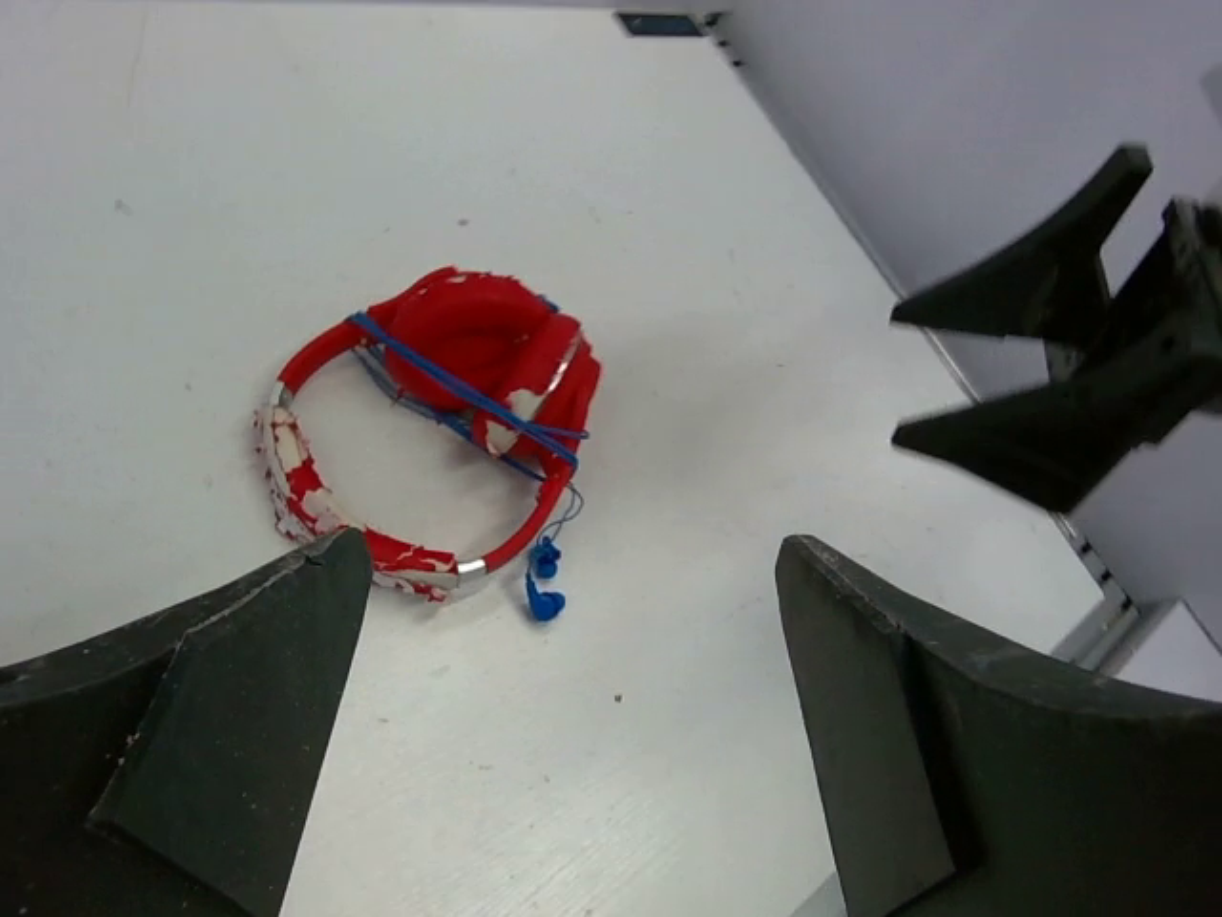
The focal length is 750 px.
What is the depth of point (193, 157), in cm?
45.9
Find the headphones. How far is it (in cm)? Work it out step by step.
Location: (482, 354)
Opposite edges: (395, 587), (452, 269)
Size in pixels = √((452 - 395)² + (587 - 269)²) = 323 px
True size ≈ 17.4 cm
Depth = focal length · true size / size in pixels = 750 · 17.4 / 323 = 40.4 cm
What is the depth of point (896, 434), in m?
0.332
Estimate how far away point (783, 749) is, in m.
0.454
